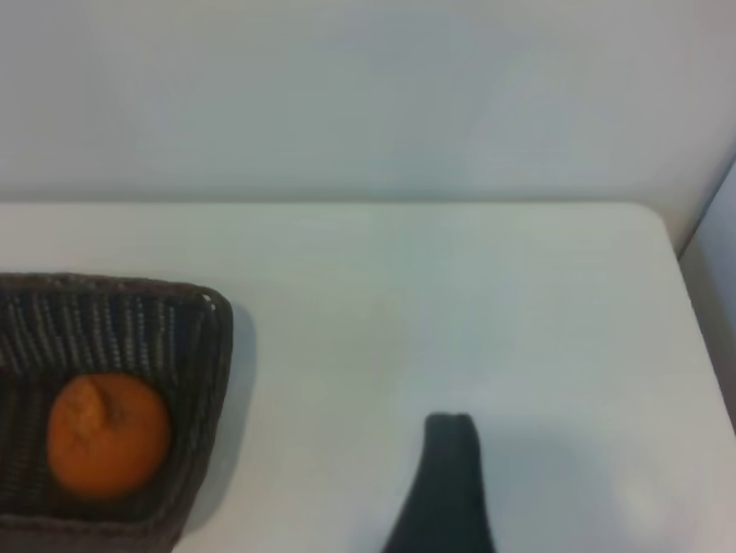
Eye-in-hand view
measured depth of the spot at pixel [477, 163] ... 0.685 meters
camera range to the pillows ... no pillows visible
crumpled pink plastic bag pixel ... not in the image
